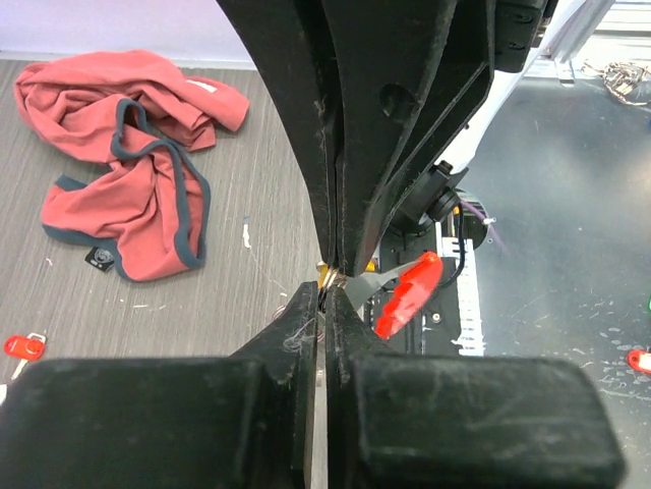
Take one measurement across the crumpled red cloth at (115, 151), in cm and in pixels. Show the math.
Real span ≈ 27.0 cm
Edges: (88, 245), (144, 51)
Span in the image = √((144 - 88)² + (245 - 51)²) = 202 px
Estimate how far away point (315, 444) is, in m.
0.414
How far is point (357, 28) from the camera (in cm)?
6.7
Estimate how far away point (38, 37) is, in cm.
64.4
